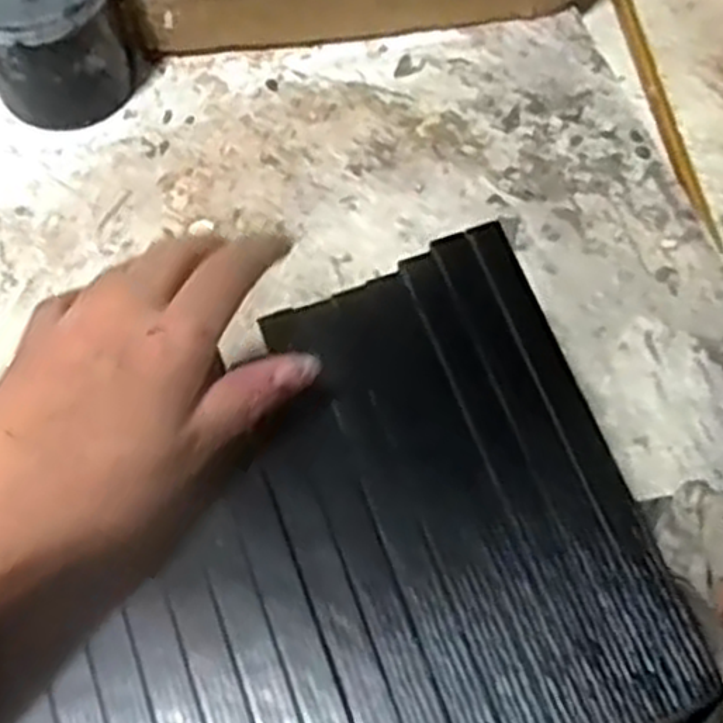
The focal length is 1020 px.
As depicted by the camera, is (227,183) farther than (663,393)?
Yes

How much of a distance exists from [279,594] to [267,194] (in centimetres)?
26.5

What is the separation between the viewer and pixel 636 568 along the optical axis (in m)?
0.35

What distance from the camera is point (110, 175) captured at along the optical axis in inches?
22.39

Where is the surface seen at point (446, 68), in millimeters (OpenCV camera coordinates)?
(49, -166, 597)

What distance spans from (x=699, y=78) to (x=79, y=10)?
1.149ft

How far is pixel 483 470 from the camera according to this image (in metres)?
0.37

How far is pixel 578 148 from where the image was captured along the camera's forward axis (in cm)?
56.8

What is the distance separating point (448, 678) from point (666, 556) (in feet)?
0.30

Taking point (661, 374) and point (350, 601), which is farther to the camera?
point (661, 374)

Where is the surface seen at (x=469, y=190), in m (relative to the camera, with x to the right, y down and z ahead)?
(0.058, -0.091, 0.557)

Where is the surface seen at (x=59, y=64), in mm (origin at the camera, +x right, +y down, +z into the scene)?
(-152, -149, 541)

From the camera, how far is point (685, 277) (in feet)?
1.72

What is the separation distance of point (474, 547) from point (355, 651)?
56 mm

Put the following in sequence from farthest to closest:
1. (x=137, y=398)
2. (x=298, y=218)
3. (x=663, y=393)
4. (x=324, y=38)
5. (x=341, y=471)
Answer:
(x=324, y=38)
(x=298, y=218)
(x=663, y=393)
(x=341, y=471)
(x=137, y=398)

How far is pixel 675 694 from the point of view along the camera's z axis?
333 mm

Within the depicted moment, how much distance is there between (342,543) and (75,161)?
30.9 cm

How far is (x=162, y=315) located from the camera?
35.4 centimetres

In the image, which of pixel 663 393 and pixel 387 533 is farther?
pixel 663 393

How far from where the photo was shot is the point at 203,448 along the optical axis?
34.9cm

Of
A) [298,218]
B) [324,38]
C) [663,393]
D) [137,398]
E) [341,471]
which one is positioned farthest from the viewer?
[324,38]

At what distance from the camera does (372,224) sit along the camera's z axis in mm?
546
